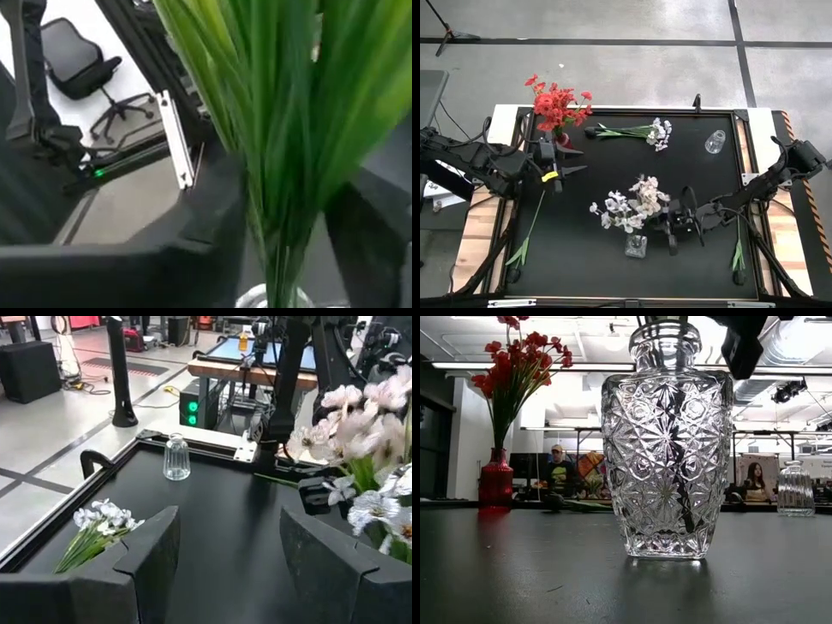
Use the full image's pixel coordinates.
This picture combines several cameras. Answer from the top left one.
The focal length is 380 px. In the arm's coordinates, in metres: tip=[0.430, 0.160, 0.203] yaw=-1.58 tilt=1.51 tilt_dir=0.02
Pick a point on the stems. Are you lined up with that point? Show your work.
Stems: pixel (276, 113)
Spot straight below the gripper: (291, 167)
Error right in the image ≈ 0.006 m (measured in the arm's xy plane; from this camera angle, the point appears left of the landing spot)
Error up in the image ≈ -0.017 m (measured in the arm's xy plane; from this camera angle, the point appears above the landing spot)
Image right, in the arm's axes = (cos(yaw), sin(yaw)) = (cos(-1.58), sin(-1.58)) = (-0.009, -1.000)
Image up, in the arm's axes = (-sin(yaw), cos(yaw)) = (1.000, -0.009)
Move = error right · image right + error up · image up = 0.006 · (-0.009, -1.000) + (-0.017) · (1.000, -0.009) = (-0.017, -0.006) m
New position = tip + move = (0.430, 0.160) + (-0.017, -0.006) = (0.413, 0.154) m
Length of the move = √((-0.017)² + (-0.006)²) = 0.018 m
Lined up (within 0.02 m)? 0.018 < 0.02, so yes
